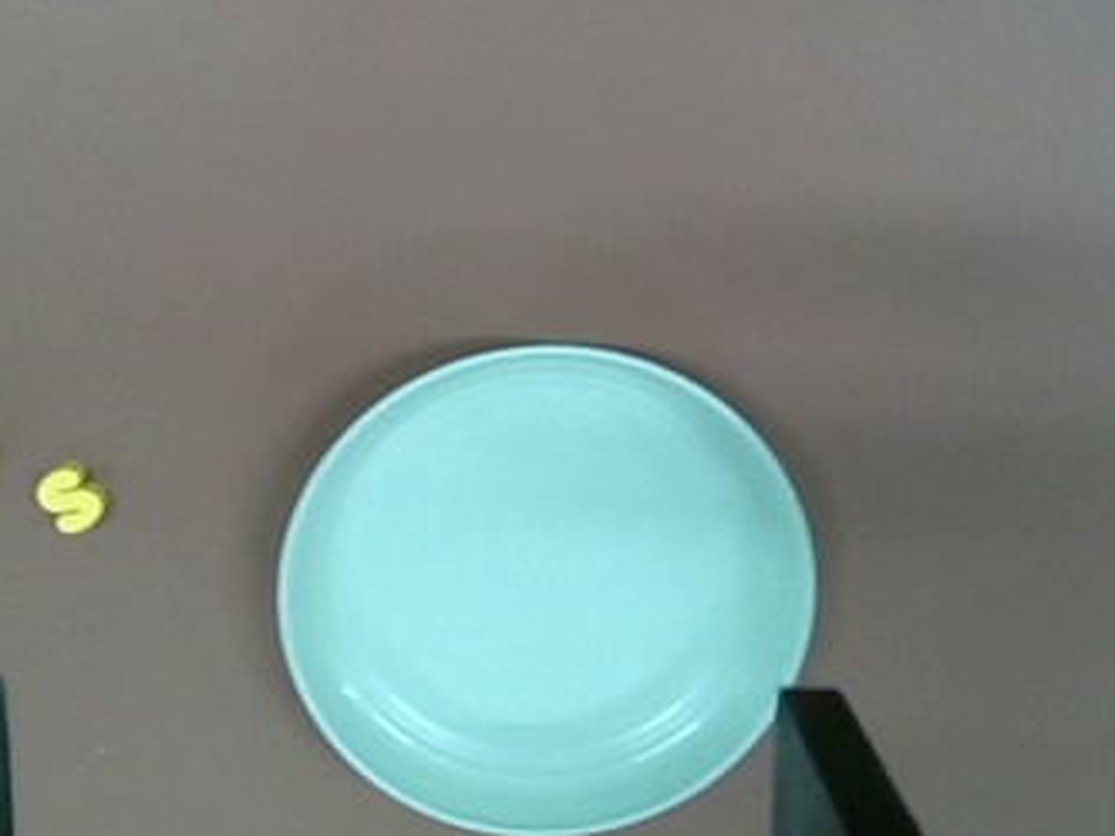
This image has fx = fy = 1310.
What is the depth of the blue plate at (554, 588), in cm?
48.8
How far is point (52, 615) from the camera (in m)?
0.506
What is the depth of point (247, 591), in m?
0.505
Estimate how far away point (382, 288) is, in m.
0.481
